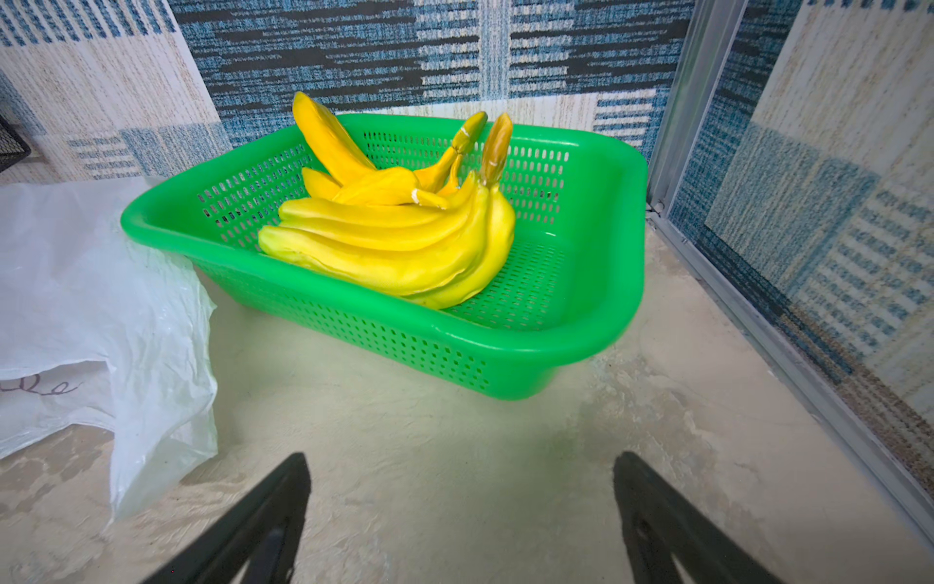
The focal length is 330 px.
Quick check: is the hand left or right of the green basket near (505,348) in the frame?
Answer: left
Is the end effector positioned to the left of the translucent white plastic bag near (76,282)? (yes/no)
Answer: no
Is the translucent white plastic bag near (76,282) at a smaller or larger distance from the camera than the green basket near (505,348)? Say closer or farther.
Answer: farther
